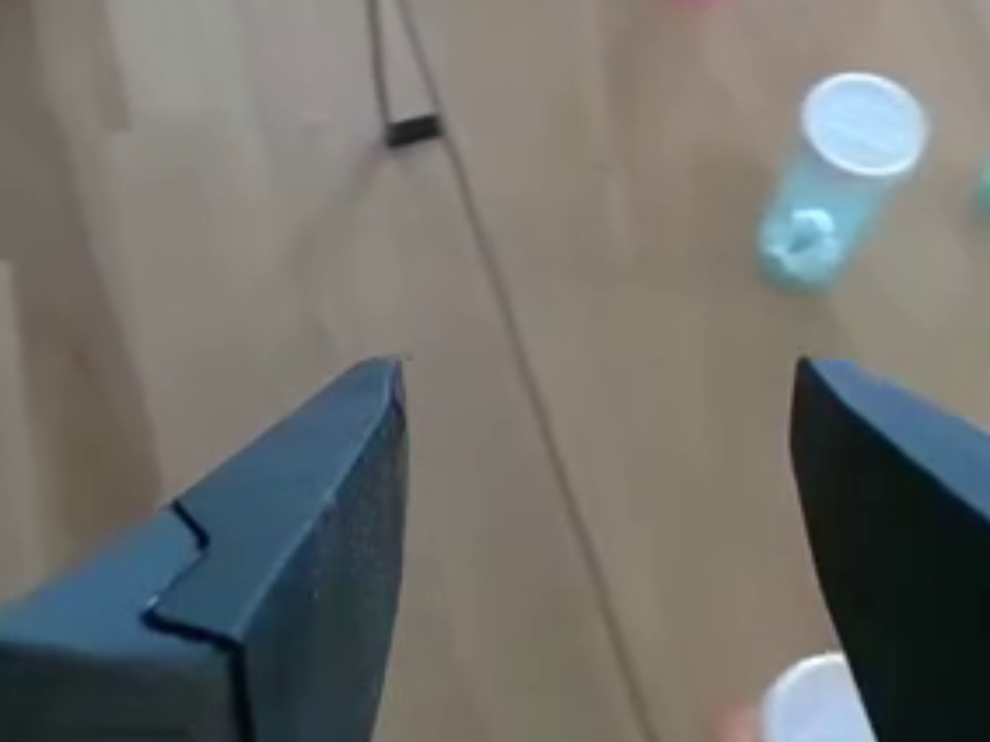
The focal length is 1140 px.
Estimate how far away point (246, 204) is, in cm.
46.5
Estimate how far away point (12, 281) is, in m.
0.444
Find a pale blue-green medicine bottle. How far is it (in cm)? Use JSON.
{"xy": [858, 152], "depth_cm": 24.0}
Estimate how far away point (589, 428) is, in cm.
27.2
